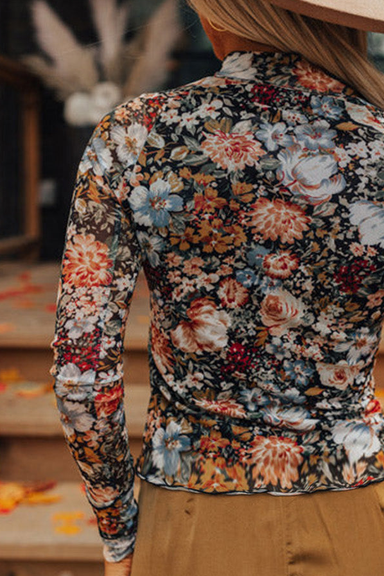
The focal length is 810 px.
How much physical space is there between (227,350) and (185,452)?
0.13 m

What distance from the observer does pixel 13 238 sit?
4.99 metres

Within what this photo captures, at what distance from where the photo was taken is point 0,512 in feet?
7.58

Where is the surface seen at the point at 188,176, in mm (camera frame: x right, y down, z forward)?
(-3, -112, 815)

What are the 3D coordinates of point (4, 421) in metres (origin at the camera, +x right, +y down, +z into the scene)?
(-0.56, 0.40, 2.45)

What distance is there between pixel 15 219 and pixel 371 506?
185 inches

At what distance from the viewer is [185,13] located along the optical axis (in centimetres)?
105

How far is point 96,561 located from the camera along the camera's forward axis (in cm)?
212

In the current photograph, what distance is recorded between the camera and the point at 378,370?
2.70 metres

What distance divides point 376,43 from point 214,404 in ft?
15.9

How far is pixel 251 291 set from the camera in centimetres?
83

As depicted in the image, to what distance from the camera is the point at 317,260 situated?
818 millimetres

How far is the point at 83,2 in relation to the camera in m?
5.15

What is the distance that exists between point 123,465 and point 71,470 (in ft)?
5.24

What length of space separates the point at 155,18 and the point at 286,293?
2.67 meters

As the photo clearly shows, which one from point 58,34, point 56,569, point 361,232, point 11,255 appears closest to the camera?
point 361,232

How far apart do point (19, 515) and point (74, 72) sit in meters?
2.22

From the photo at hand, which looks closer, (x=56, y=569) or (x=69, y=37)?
(x=56, y=569)

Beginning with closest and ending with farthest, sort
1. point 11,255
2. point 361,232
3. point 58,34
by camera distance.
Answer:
point 361,232 < point 58,34 < point 11,255

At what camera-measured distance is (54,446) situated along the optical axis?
8.13 feet

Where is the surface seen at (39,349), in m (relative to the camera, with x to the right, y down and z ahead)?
(-0.52, 0.21, 2.82)

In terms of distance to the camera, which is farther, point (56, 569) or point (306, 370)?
point (56, 569)
